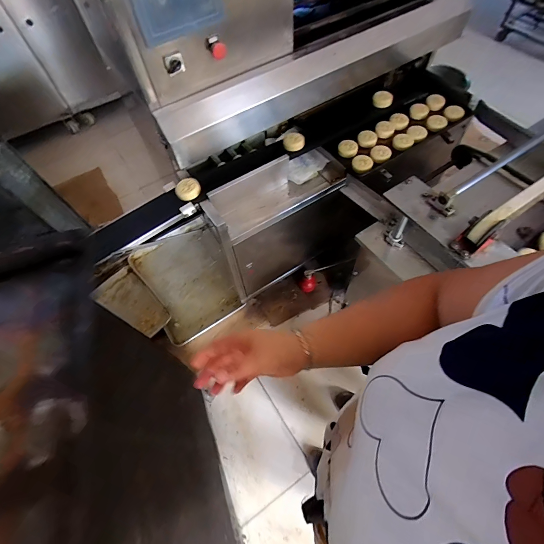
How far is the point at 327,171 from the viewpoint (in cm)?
116.4

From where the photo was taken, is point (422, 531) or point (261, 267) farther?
point (261, 267)

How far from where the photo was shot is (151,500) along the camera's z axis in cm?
57.2

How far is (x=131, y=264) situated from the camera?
5.545ft

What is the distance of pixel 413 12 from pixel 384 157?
63.2cm

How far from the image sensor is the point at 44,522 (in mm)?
312

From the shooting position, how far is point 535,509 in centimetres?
18.1

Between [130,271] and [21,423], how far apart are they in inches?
52.97

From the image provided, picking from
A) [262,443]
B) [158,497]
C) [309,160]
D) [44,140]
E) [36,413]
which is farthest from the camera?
[44,140]

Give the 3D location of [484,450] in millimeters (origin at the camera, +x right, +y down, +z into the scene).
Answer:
(145, 122, 218)

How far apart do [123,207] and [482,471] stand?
83.12 inches

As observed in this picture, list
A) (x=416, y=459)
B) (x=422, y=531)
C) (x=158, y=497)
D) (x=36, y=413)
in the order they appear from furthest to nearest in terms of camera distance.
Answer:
1. (x=158, y=497)
2. (x=36, y=413)
3. (x=416, y=459)
4. (x=422, y=531)

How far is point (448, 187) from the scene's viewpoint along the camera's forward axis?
1.181m

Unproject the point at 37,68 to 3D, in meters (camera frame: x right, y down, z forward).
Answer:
(-1.436, -1.251, 1.944)

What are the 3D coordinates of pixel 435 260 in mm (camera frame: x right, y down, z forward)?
(488, -34, 943)

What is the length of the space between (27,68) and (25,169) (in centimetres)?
114.0

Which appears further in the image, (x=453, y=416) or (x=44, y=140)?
(x=44, y=140)

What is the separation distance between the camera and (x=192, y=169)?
1068 mm

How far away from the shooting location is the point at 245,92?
41.88 inches

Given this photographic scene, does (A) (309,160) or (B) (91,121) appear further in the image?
(B) (91,121)

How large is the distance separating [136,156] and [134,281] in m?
0.939

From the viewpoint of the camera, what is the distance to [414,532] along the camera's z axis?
229mm

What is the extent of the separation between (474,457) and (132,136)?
2416 millimetres
